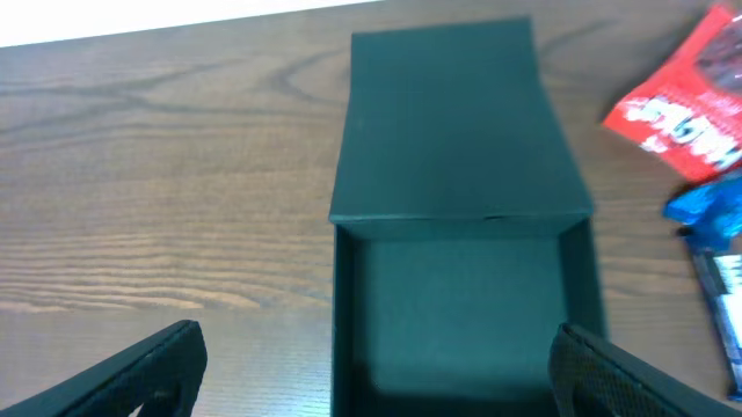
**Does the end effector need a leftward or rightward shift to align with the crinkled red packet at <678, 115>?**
right

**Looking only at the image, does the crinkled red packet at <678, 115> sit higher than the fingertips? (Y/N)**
Y

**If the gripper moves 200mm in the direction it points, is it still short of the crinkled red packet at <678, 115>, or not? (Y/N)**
Y

